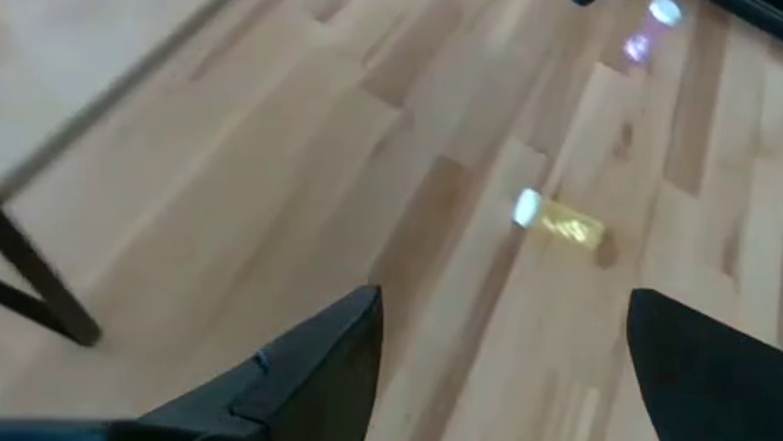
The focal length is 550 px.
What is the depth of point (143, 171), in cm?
35.5
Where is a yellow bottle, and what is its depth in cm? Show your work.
Location: (540, 213)
Edge pixels: (516, 202), (599, 241)
Size in the image = sqrt((599 - 516)^2 + (241 - 202)^2) = 92 px
True size ≈ 7.4 cm
Depth = focal length * true size / size in the image = 550 * 7.4 / 92 = 44.2 cm
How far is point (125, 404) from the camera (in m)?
0.292
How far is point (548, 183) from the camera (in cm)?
44.9
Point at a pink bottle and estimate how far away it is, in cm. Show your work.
Location: (664, 16)
Edge pixels: (627, 57), (673, 1)
Size in the image = sqrt((673 - 627)^2 + (57 - 1)^2) = 72 px
True size ≈ 6.7 cm
Depth = focal length * true size / size in the image = 550 * 6.7 / 72 = 51.2 cm
